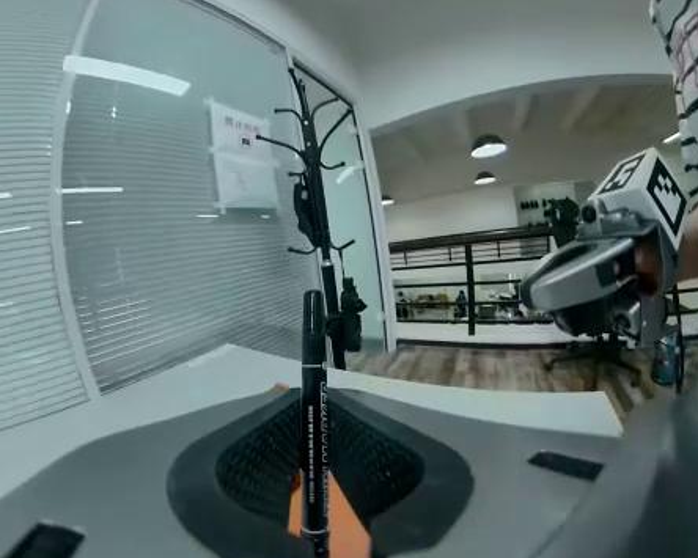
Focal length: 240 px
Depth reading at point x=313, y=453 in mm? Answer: From the lens, point x=313, y=453 is about 86mm away.
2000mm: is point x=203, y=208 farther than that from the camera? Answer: No
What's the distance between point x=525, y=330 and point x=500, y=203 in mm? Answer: The 3D distance between point x=525, y=330 and point x=500, y=203 comes to 4123mm.
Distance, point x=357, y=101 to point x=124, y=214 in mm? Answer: The distance separating point x=357, y=101 and point x=124, y=214 is roughly 2225mm.
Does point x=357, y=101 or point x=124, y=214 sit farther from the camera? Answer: Of the pair point x=357, y=101 and point x=124, y=214, the one farther out is point x=357, y=101.
